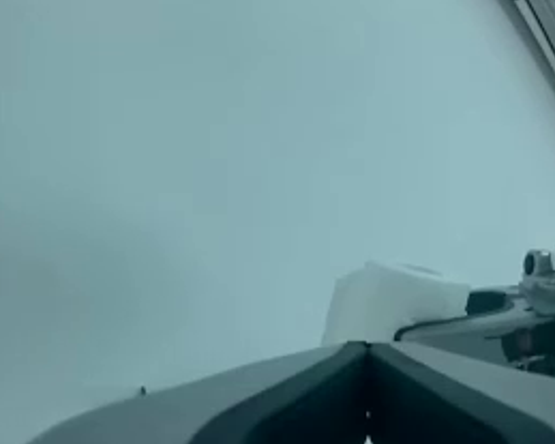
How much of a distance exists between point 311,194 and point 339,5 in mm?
398

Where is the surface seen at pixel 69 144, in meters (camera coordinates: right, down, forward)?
(-0.240, -0.081, 0.353)

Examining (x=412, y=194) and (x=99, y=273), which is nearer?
(x=99, y=273)

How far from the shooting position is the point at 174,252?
413 millimetres

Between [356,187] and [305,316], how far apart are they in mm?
244

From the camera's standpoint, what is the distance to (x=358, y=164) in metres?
0.58

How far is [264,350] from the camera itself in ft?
1.53

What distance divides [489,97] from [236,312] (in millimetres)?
1064

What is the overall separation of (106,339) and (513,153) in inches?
51.96

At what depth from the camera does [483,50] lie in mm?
910

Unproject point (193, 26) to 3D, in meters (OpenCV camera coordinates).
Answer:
(-0.130, -0.270, 0.421)

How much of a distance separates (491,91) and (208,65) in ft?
3.33

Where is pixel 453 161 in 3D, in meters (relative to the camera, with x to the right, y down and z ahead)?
(0.458, -0.156, 0.755)

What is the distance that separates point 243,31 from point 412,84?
17.04 inches

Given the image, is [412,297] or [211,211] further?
[211,211]

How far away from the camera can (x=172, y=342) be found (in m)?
0.41

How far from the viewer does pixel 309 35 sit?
52.4 centimetres

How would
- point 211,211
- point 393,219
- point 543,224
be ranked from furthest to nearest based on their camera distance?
1. point 543,224
2. point 393,219
3. point 211,211

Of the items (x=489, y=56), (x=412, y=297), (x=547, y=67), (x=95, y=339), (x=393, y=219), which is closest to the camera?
(x=412, y=297)

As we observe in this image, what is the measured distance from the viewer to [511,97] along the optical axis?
3.371 ft

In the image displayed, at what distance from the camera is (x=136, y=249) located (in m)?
0.39

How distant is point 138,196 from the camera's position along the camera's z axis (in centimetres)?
39.3

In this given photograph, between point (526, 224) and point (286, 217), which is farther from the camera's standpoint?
point (526, 224)
